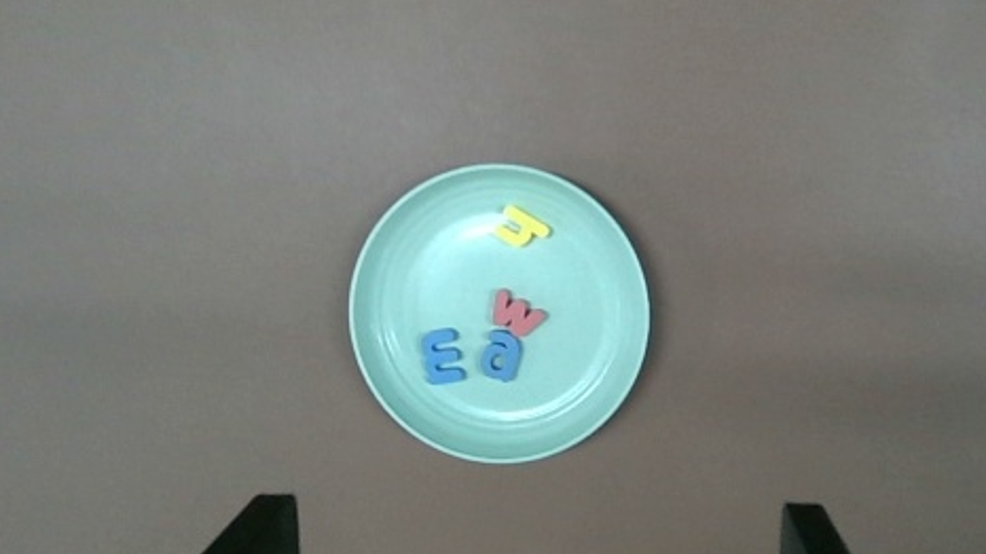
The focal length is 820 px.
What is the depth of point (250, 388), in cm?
57.8
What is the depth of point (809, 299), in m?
0.557
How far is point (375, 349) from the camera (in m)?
0.555
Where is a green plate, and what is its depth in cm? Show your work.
Pixel: (523, 383)
Endpoints: (350, 314), (648, 314)
Apparent span = 648 − 350 = 298 px
Physical span ≈ 19.9 cm
Depth = focal length × physical span ÷ apparent span = 820 × 19.9 ÷ 298 = 54.8 cm
